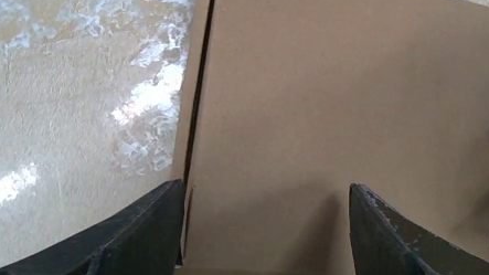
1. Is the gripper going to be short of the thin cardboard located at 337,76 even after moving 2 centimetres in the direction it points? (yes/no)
yes
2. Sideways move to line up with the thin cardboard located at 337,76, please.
2.8 centimetres right
